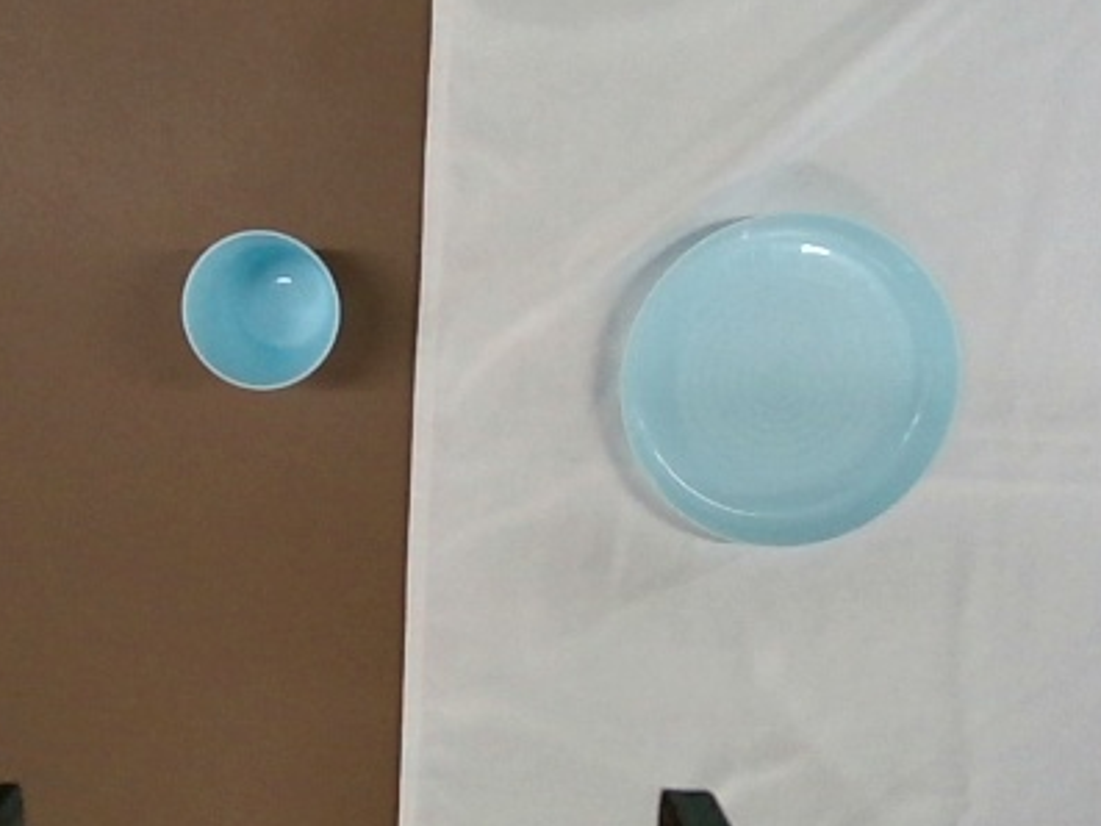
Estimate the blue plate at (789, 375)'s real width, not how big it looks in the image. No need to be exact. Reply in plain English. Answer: Measured across, the blue plate at (789, 375) comes to 19 cm.
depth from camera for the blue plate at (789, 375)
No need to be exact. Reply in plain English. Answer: Along the camera's viewing axis, the blue plate at (789, 375) is 60 cm out.
